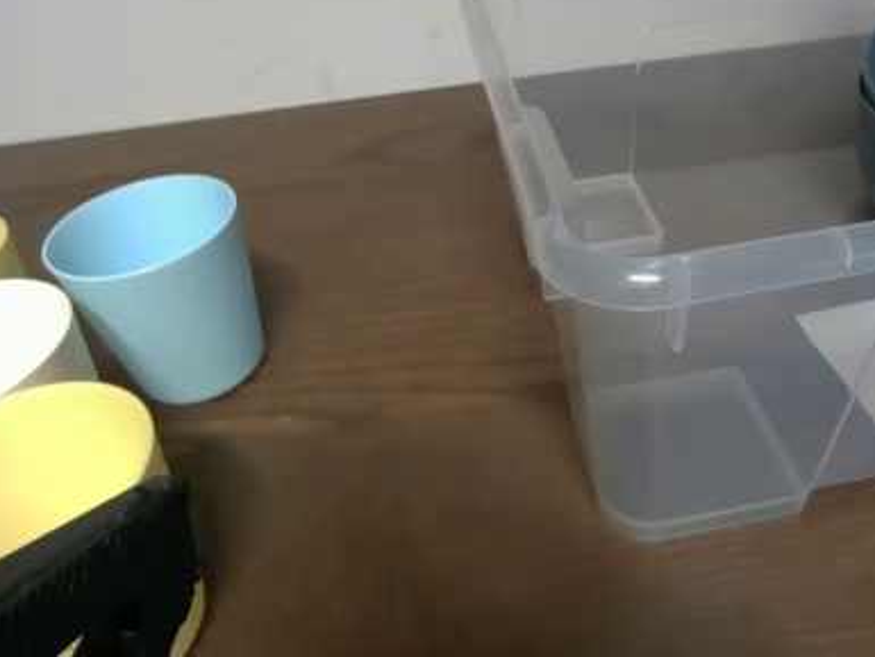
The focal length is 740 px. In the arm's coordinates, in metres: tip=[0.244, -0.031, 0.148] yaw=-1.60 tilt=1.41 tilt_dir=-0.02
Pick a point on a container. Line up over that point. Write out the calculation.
Container: at (812, 346)
Going straight down, the gripper lands: below the picture
Offset right in the picture ≈ 0.078 m
Offset up in the picture ≈ 0.097 m
Picture right, in the arm's axes = (cos(yaw), sin(yaw)) = (cos(-1.60), sin(-1.60)) = (-0.029, -1.000)
Picture up, in the arm's axes = (-sin(yaw), cos(yaw)) = (1.000, -0.029)
Move = offset right × picture right + offset up × picture up = 0.078 × (-0.029, -1.000) + 0.097 × (1.000, -0.029) = (0.095, -0.081) m
New position = tip + move = (0.244, -0.031) + (0.095, -0.081) = (0.339, -0.112) m
Length of the move = √(0.095² + (-0.081)²) = 0.125 m
Lined up to begin with (within 0.02 m)? 0.125 ≥ 0.02, so no
